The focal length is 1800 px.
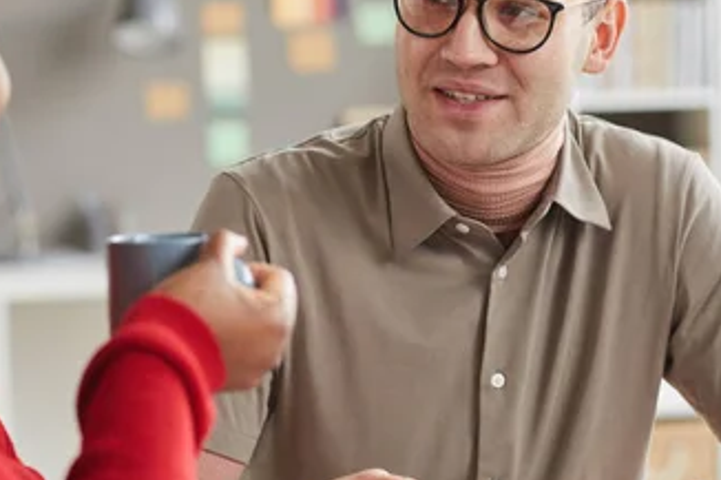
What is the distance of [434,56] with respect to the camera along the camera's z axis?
1864 mm

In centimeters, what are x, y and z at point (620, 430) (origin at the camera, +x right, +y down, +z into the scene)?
(28, 20, 193)

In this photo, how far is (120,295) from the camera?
114cm

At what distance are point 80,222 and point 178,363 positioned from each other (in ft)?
12.7

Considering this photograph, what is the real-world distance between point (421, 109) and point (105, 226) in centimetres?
301

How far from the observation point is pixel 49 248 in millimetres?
4865

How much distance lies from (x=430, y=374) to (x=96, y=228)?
2992 mm

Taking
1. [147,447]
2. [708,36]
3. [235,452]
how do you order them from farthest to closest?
[708,36], [235,452], [147,447]

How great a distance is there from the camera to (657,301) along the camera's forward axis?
6.42 feet

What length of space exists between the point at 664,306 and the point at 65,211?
10.3 ft

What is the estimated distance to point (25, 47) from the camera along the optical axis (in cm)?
484

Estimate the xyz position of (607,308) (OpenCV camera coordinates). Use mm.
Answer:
(262, 73, 1932)

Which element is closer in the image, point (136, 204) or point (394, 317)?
point (394, 317)

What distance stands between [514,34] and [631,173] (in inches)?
9.0

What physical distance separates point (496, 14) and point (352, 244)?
285 millimetres

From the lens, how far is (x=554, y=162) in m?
1.95

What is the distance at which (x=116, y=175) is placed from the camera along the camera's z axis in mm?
4903

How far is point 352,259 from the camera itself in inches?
75.7

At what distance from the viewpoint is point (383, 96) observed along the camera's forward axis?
16.7 feet

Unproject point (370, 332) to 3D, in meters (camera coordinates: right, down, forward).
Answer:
(0.01, 0.10, 1.90)

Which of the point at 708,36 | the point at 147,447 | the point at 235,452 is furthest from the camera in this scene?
the point at 708,36

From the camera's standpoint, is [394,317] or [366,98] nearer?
[394,317]

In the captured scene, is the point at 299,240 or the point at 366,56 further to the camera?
the point at 366,56
